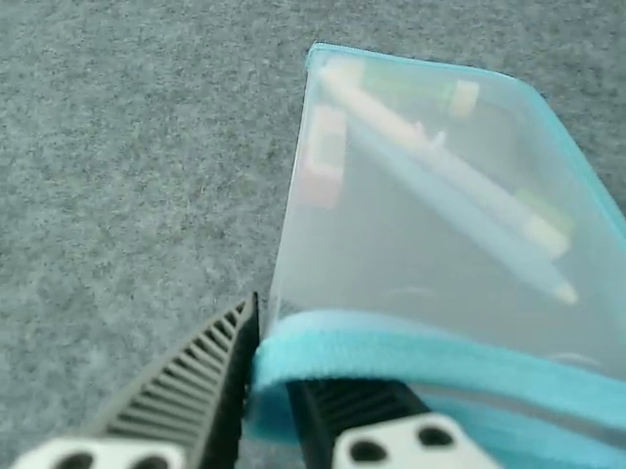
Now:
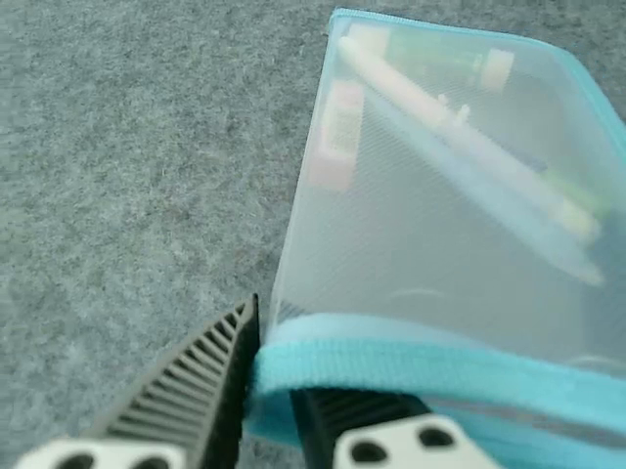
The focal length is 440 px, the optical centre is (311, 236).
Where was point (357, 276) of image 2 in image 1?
[400, 319]
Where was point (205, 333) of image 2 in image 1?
on the gripper
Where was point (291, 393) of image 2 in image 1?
on the gripper
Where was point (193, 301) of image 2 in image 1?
hidden
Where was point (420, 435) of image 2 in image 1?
on the gripper
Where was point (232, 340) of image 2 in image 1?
on the gripper
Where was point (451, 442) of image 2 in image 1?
on the gripper
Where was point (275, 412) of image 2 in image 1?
on the gripper
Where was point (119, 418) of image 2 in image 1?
on the gripper
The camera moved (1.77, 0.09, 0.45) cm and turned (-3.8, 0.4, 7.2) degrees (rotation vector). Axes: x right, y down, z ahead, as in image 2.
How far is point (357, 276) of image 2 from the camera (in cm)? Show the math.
Same point in image 1: (400, 319)
Lens distortion: small
Without the rotation = (400, 319) rotated by (3.8, -0.4, -7.2) degrees = (404, 278)
Disparity in x = 404 - 357 = 47 px
Pixels from centre = 404 - 311 = 93 px
Depth = (focal length · move right - pixels from centre · move ahead) / disparity = (440 · 1.77 - 93 · 0.45) / 47 = (778.8 - 41.85) / 47 = 736.95 / 47 = 15.7 cm
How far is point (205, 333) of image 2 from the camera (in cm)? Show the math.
Same point in image 1: it moves with the camera, so can't triangulate
Depth by eye ≈ 9.7 cm
